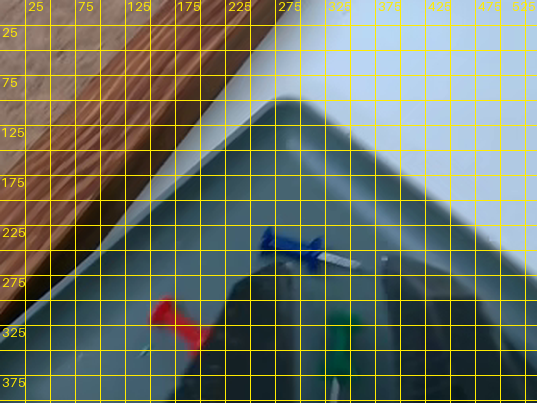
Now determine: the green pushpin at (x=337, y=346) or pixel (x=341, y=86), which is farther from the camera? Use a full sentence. Of the green pushpin at (x=337, y=346) and pixel (x=341, y=86), the camera is farther from pixel (x=341, y=86).
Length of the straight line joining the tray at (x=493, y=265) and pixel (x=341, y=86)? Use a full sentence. The tray at (x=493, y=265) and pixel (x=341, y=86) are 57 mm apart.
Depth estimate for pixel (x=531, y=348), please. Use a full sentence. The camera's distance to pixel (x=531, y=348) comes out to 126 mm.
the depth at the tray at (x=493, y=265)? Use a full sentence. The camera sees the tray at (x=493, y=265) at a depth of 130 mm.
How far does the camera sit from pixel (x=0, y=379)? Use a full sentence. The picture puts pixel (x=0, y=379) at a depth of 114 mm.
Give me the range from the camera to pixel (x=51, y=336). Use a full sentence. The range from the camera to pixel (x=51, y=336) is 118 mm.
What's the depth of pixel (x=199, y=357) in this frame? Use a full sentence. Judging by eye, pixel (x=199, y=357) is 74 mm from the camera.
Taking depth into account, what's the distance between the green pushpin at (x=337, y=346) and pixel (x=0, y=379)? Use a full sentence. The direct distance between the green pushpin at (x=337, y=346) and pixel (x=0, y=379) works out to 64 mm.
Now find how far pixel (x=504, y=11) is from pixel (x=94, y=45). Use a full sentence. The actual distance between pixel (x=94, y=45) and pixel (x=504, y=11) is close to 111 mm.
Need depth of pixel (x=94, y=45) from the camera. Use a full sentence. In this image, the depth of pixel (x=94, y=45) is roughly 149 mm.
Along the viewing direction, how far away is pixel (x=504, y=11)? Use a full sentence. From where the picture was taken, pixel (x=504, y=11) is about 174 mm away.
